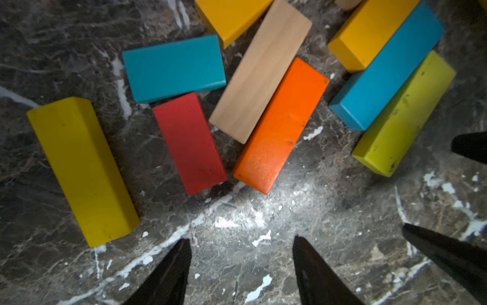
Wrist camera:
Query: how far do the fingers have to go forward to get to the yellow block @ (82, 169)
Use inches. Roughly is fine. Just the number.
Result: 1
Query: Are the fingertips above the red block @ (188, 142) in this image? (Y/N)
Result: N
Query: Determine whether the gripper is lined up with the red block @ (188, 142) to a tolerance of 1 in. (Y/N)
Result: N
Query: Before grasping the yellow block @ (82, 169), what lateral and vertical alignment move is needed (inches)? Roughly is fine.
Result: left 4 and up 1
